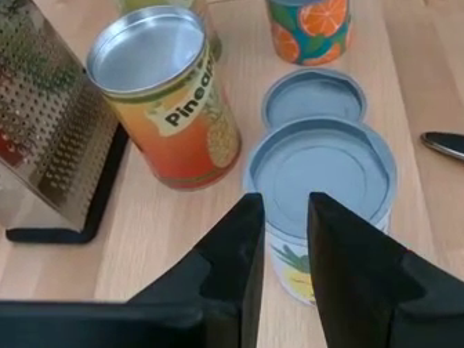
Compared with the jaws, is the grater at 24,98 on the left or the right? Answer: left
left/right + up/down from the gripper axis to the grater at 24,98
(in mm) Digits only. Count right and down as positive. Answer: -153, 24
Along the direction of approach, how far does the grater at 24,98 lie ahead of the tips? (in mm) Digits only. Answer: 185
